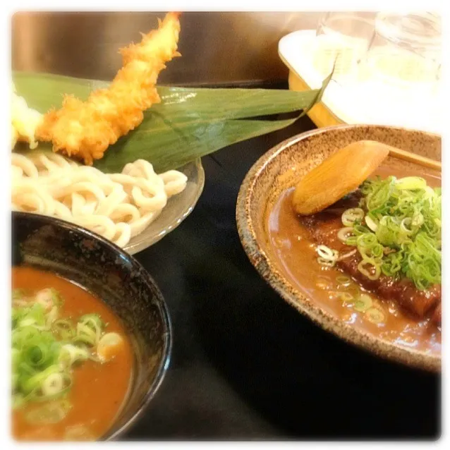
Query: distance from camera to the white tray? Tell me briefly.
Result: Approximately 781mm.
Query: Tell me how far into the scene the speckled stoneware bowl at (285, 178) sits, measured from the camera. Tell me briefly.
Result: Estimated at 648mm.
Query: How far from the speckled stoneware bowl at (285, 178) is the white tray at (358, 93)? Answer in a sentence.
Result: It's about 179mm.
